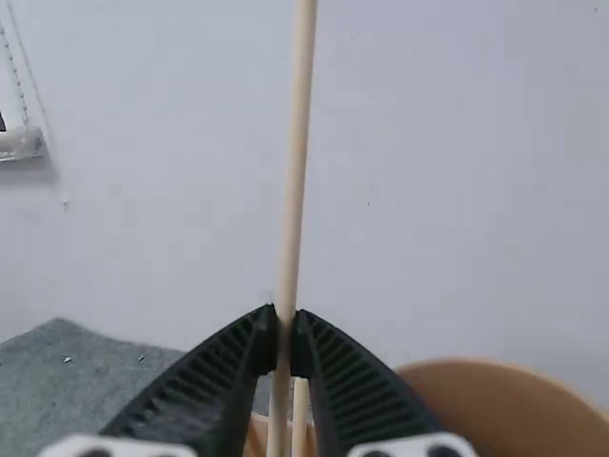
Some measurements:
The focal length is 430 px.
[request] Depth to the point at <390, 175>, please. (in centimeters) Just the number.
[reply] 36.2
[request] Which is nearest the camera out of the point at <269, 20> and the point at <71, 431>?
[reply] point at <269, 20>
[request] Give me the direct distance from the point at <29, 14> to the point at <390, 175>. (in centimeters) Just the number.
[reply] 42.3
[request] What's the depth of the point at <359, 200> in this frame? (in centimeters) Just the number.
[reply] 38.2
